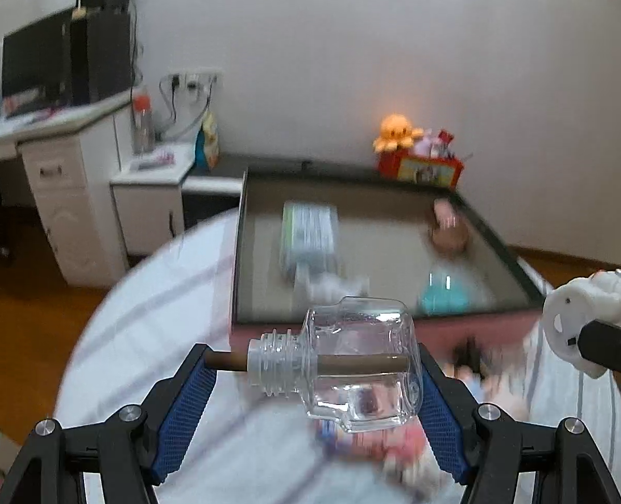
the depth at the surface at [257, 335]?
196 millimeters

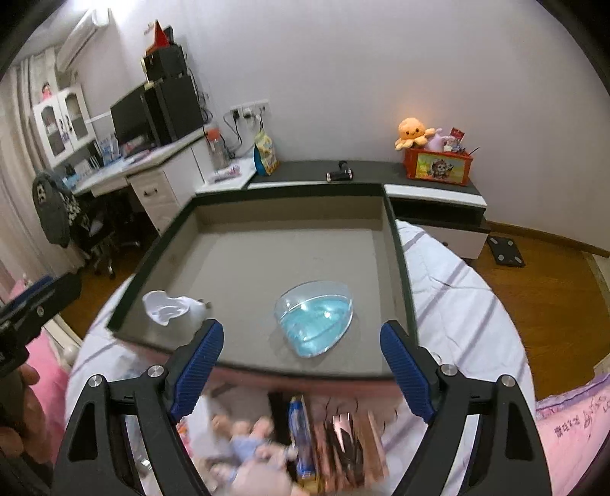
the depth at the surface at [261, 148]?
1108 millimeters

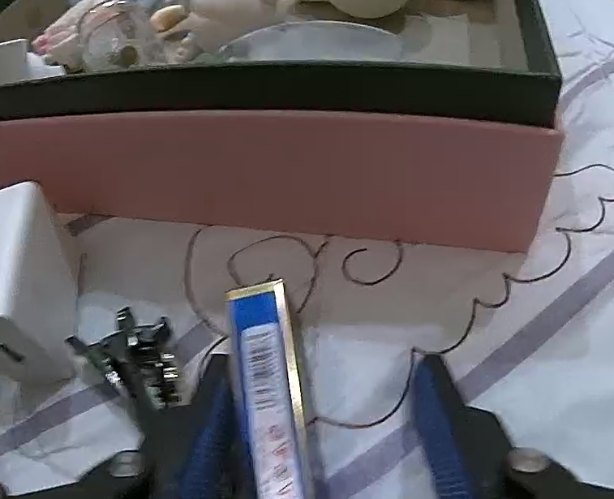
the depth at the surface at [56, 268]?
141 millimeters

